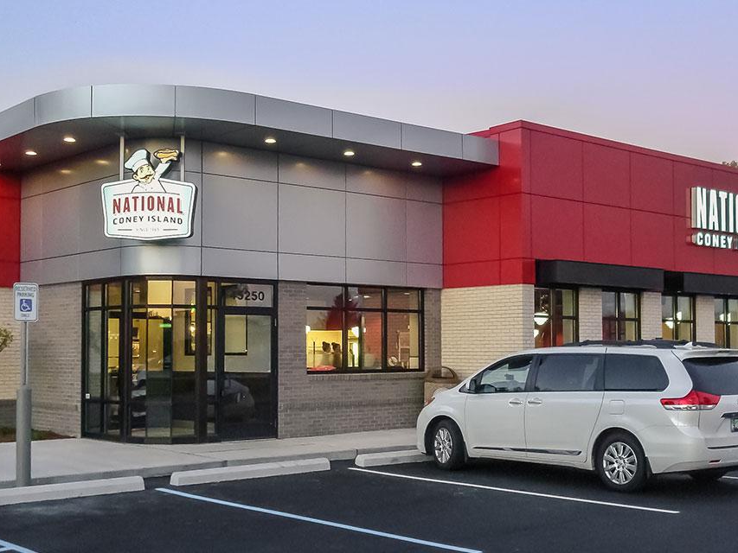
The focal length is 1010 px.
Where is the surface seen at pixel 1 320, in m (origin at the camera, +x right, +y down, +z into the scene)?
(-7.14, 0.87, 19.78)

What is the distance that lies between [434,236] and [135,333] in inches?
258

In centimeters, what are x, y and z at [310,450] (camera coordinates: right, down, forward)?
(-93, 275, 1592)

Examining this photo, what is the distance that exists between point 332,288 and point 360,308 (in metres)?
0.75

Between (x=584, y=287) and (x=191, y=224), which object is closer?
(x=191, y=224)

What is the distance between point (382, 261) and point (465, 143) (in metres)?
2.84

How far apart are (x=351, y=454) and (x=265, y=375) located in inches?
109

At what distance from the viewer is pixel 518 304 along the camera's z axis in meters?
19.1

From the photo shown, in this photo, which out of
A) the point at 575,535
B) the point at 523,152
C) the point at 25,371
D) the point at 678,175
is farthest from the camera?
the point at 678,175

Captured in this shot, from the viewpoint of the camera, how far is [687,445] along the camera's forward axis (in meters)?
11.5

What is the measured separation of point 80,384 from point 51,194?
369 cm

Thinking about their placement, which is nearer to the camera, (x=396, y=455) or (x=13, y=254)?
(x=396, y=455)

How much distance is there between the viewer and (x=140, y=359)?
57.0ft

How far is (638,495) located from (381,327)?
861 centimetres

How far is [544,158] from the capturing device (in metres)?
19.6

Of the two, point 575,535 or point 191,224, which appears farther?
point 191,224

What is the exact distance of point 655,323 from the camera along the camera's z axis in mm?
21906

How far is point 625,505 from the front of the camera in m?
11.3

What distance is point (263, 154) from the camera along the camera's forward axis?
59.6 ft

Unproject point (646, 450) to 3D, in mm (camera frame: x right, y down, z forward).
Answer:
(3314, 2081, 11902)

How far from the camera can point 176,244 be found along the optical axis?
17032 millimetres

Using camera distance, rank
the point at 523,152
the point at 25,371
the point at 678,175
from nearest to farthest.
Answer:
1. the point at 25,371
2. the point at 523,152
3. the point at 678,175

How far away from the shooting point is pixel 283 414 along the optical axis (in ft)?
59.2
